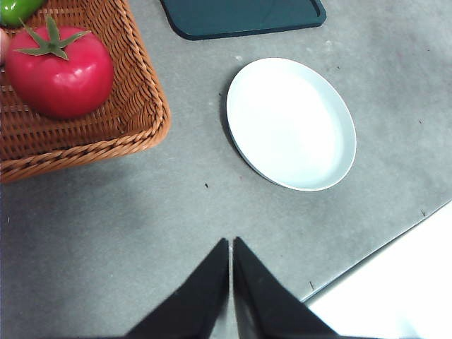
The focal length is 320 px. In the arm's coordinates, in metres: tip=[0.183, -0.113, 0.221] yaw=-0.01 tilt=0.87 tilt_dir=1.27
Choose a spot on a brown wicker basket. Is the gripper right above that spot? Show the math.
Brown wicker basket: at (142, 106)
Spot straight below the gripper: (161, 296)
Gap right in the picture: about -0.042 m
Gap up in the picture: about 0.163 m
Picture right, in the arm's axes = (cos(yaw), sin(yaw)) = (cos(-0.01), sin(-0.01)) = (1.000, -0.010)
Picture up, in the arm's axes = (-sin(yaw), cos(yaw)) = (0.010, 1.000)
Move = gap right * picture right + gap up * picture up = -0.042 * (1.000, -0.010) + 0.163 * (0.010, 1.000) = (-0.040, 0.163) m
Goal = tip + move = (0.183, -0.113) + (-0.040, 0.163) = (0.143, 0.050) m
Distance to move = sqrt((-0.040)^2 + 0.163^2) = 0.168 m
Lined up (within 0.02 m)? 0.168 >= 0.02, so no
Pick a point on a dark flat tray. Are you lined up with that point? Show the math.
Dark flat tray: at (244, 15)
Spot straight below the gripper: (161, 296)
Gap right in the picture: about 0.078 m
Gap up in the picture: about 0.375 m
Picture right, in the arm's axes = (cos(yaw), sin(yaw)) = (cos(-0.01), sin(-0.01)) = (1.000, -0.010)
Picture up, in the arm's axes = (-sin(yaw), cos(yaw)) = (0.010, 1.000)
Move = gap right * picture right + gap up * picture up = 0.078 * (1.000, -0.010) + 0.375 * (0.010, 1.000) = (0.082, 0.374) m
Goal = tip + move = (0.183, -0.113) + (0.082, 0.374) = (0.265, 0.261) m
Distance to move = sqrt(0.082^2 + 0.374^2) = 0.383 m
Lined up (within 0.02 m)? 0.383 >= 0.02, so no
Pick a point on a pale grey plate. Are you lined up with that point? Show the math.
Pale grey plate: at (290, 123)
Spot straight below the gripper: (161, 296)
Gap right in the picture: about 0.147 m
Gap up in the picture: about 0.215 m
Picture right, in the arm's axes = (cos(yaw), sin(yaw)) = (cos(-0.01), sin(-0.01)) = (1.000, -0.010)
Picture up, in the arm's axes = (-sin(yaw), cos(yaw)) = (0.010, 1.000)
Move = gap right * picture right + gap up * picture up = 0.147 * (1.000, -0.010) + 0.215 * (0.010, 1.000) = (0.149, 0.214) m
Goal = tip + move = (0.183, -0.113) + (0.149, 0.214) = (0.332, 0.101) m
Distance to move = sqrt(0.149^2 + 0.214^2) = 0.261 m
Lined up (within 0.02 m)? 0.261 >= 0.02, so no
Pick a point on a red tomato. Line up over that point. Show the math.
Red tomato: at (60, 70)
Spot straight below the gripper: (161, 296)
Gap right in the picture: about -0.107 m
Gap up in the picture: about 0.156 m
Picture right, in the arm's axes = (cos(yaw), sin(yaw)) = (cos(-0.01), sin(-0.01)) = (1.000, -0.010)
Picture up, in the arm's axes = (-sin(yaw), cos(yaw)) = (0.010, 1.000)
Move = gap right * picture right + gap up * picture up = -0.107 * (1.000, -0.010) + 0.156 * (0.010, 1.000) = (-0.105, 0.157) m
Goal = tip + move = (0.183, -0.113) + (-0.105, 0.157) = (0.078, 0.044) m
Distance to move = sqrt((-0.105)^2 + 0.157^2) = 0.189 m
Lined up before moving (within 0.02 m)? 0.189 >= 0.02, so no
